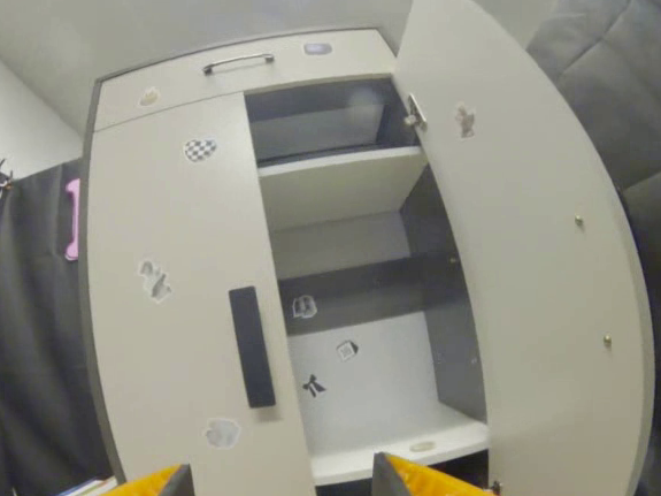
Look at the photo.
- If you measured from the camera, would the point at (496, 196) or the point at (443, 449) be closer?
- the point at (496, 196)
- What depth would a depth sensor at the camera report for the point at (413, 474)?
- around 11.6 centimeters
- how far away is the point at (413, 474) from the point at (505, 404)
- around 31.1 centimeters
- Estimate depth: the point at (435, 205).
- around 56.6 centimeters
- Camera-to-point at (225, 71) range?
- around 54.5 centimeters
